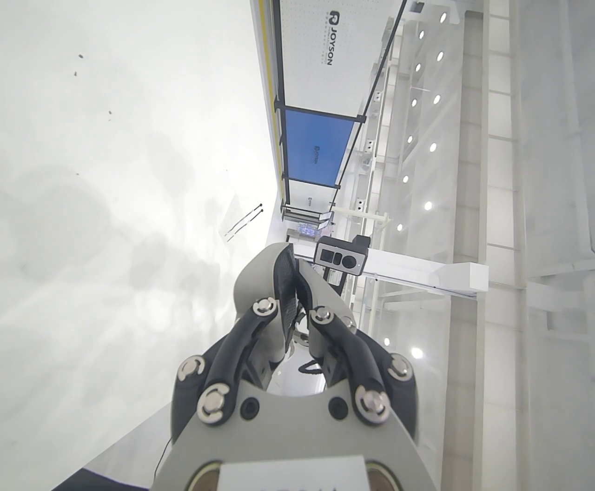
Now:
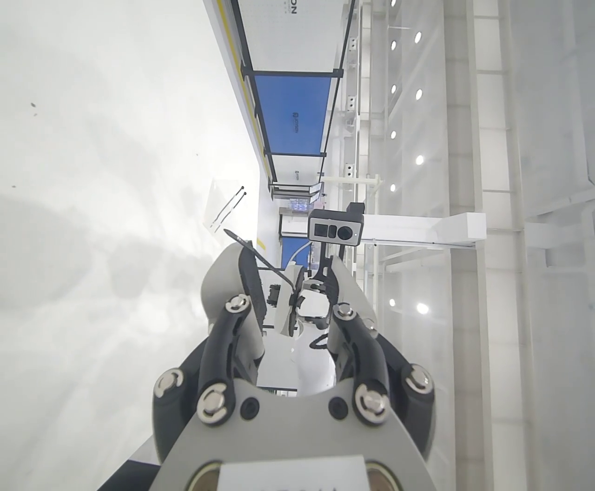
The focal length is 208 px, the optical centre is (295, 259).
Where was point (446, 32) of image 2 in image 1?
[465, 96]
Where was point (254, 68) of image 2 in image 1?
[286, 103]
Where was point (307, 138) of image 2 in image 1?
[324, 170]
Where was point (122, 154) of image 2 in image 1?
[166, 161]
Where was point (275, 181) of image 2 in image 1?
[288, 204]
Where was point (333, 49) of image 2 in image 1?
[359, 97]
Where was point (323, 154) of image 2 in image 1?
[337, 186]
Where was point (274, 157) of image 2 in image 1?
[291, 182]
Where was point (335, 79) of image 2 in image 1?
[358, 123]
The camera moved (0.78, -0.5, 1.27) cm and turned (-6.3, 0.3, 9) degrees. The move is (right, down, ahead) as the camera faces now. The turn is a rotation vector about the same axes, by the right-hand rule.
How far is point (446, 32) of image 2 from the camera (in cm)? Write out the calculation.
Same point in image 1: (465, 96)
Lens distortion: too large to triangulate
Depth ≈ 382.5 cm
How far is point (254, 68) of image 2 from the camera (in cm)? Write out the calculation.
Same point in image 1: (286, 103)
Lens distortion: small
Corrected for the turn = (286, 103) rotated by (6.3, -0.3, -9) degrees = (255, 68)
Parallax in x = 255 − 254 = 1 px, too small to triangulate
Depth ≈ 204.5 cm
